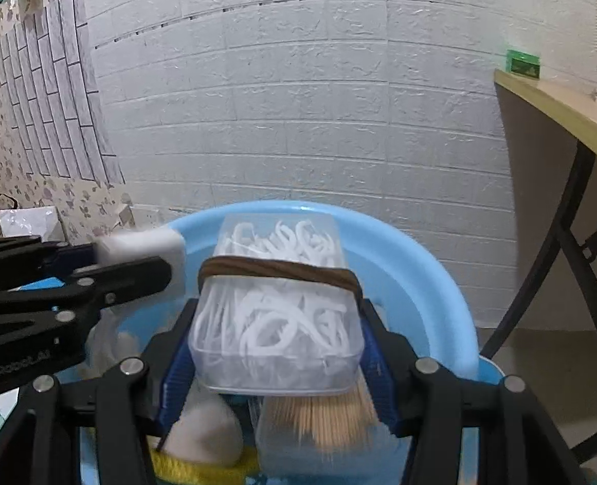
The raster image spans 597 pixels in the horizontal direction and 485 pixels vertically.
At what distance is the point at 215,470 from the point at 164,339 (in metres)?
0.08

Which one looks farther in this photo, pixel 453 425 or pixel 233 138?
pixel 233 138

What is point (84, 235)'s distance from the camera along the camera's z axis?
3.391 ft

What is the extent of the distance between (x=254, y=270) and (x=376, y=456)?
0.352 ft

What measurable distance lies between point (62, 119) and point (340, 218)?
947mm

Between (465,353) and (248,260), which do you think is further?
(465,353)

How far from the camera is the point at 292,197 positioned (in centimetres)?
68.3

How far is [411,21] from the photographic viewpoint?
40.3 cm

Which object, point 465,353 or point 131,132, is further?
point 131,132

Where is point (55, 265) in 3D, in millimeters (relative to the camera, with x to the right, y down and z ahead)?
(-125, 14, 127)

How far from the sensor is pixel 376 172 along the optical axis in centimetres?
59.4

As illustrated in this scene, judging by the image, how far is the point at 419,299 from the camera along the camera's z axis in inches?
7.79

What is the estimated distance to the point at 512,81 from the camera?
0.34m

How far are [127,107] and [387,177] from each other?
62.7 centimetres

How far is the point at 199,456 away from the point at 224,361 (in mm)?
73

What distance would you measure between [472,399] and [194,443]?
0.394ft

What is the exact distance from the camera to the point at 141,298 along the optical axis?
14.8 cm

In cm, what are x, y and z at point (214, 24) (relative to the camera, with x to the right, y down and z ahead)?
(-15.5, -41.4, 48.1)

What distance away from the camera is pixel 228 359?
88 mm

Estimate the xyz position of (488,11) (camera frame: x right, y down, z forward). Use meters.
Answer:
(0.325, -0.371, 0.345)

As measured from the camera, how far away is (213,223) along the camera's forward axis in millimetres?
262

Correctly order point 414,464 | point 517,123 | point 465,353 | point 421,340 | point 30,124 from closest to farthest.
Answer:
point 414,464
point 465,353
point 421,340
point 517,123
point 30,124

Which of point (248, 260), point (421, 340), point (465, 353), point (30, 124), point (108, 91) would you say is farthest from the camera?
point (30, 124)
